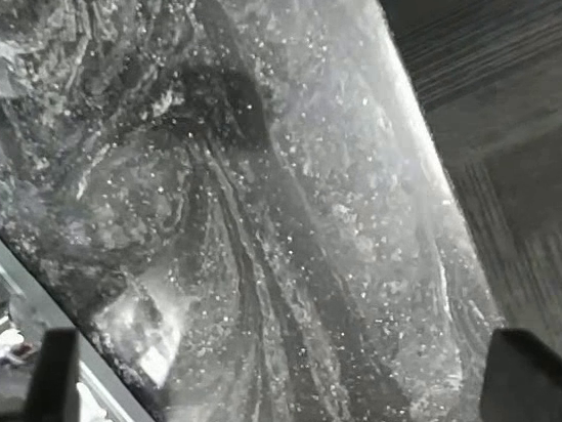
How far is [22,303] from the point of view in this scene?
1.014ft

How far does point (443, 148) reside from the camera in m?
1.330

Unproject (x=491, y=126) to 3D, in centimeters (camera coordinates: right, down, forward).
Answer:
(33.3, -13.3, 132.6)

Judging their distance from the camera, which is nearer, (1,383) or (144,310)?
(1,383)

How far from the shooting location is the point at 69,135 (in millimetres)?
340

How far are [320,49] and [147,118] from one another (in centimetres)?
8.0

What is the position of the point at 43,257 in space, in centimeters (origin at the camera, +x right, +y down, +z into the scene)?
(-11.6, 2.2, 35.6)

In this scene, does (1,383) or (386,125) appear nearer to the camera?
(1,383)

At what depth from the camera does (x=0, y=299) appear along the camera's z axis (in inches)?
12.15

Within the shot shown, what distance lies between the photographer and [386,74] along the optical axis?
1.119 feet

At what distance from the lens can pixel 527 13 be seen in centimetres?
128.4

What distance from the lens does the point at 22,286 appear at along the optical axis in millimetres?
334

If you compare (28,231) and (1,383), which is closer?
(1,383)

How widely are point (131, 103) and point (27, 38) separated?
55 mm

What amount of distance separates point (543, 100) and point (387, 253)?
3.413 ft

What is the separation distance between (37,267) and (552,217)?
45.67 inches

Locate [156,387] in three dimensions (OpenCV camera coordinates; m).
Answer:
(-0.064, 0.091, 0.377)

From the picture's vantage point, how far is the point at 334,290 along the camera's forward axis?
36.5cm

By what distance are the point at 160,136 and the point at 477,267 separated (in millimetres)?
157

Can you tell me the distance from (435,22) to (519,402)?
3.894 feet

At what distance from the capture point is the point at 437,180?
1.161 feet
